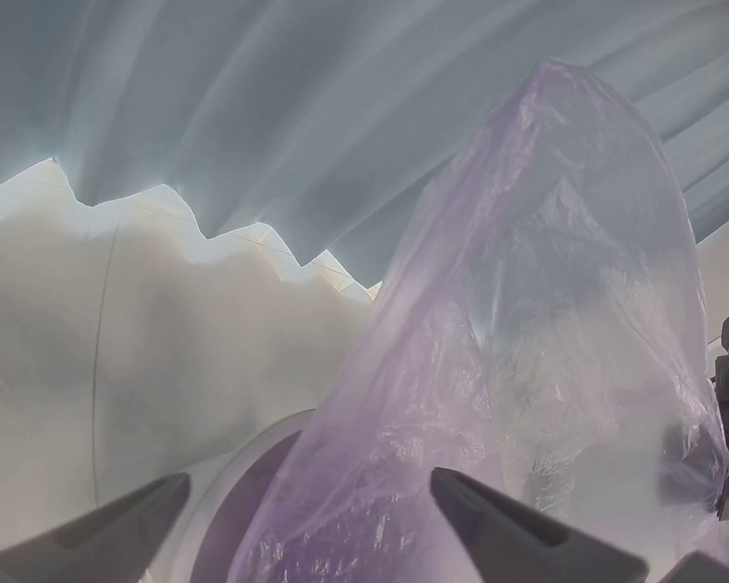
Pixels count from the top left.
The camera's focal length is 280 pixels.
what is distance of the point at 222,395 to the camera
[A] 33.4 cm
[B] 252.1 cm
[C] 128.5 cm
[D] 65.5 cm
A
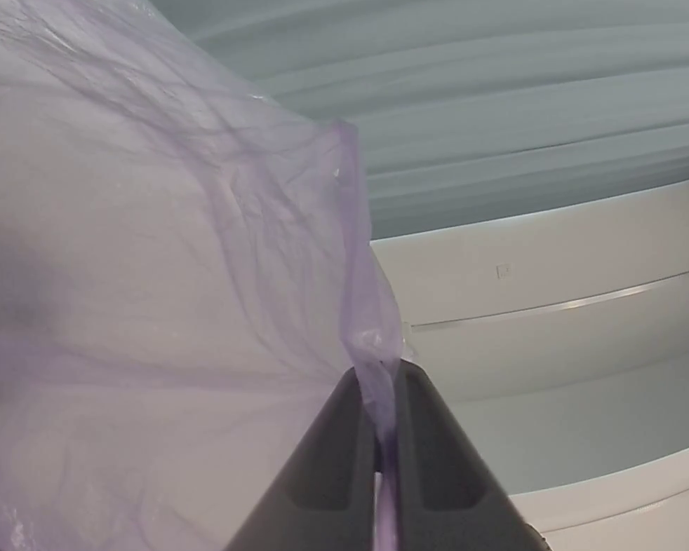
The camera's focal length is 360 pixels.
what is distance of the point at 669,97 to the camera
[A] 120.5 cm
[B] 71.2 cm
B
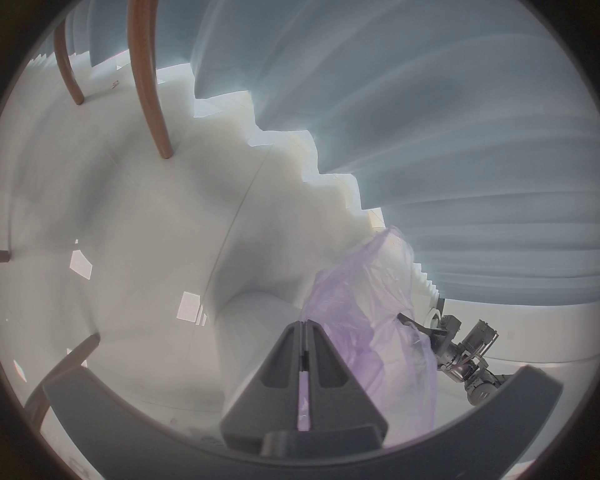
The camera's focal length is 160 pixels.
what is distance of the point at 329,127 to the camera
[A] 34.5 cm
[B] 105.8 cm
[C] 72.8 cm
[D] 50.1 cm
A
